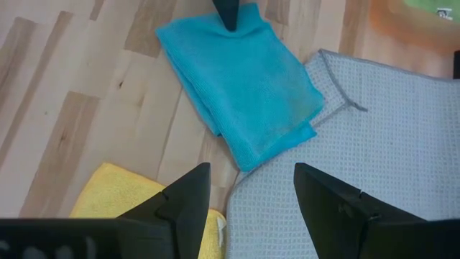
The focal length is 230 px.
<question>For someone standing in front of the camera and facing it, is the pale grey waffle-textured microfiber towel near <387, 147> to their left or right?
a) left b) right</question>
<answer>a</answer>
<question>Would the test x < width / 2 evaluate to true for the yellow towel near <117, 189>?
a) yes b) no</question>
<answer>a</answer>
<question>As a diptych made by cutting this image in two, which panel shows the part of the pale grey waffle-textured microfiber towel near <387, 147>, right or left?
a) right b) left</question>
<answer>a</answer>
